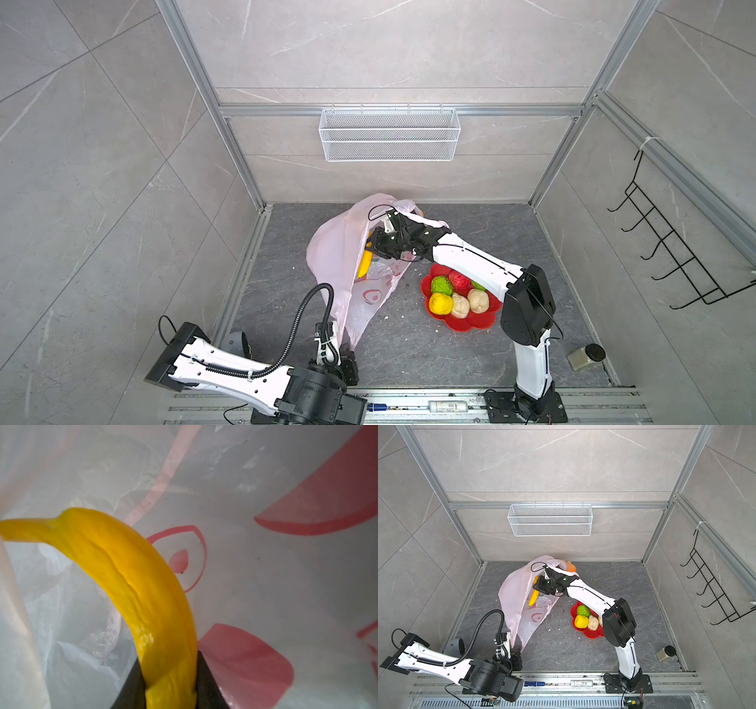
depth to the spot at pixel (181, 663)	71 millimeters
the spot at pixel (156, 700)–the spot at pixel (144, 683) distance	12 millimeters
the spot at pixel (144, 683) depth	68 millimeters
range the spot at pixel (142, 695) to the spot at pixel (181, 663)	19 millimeters
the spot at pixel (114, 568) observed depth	66 millimeters
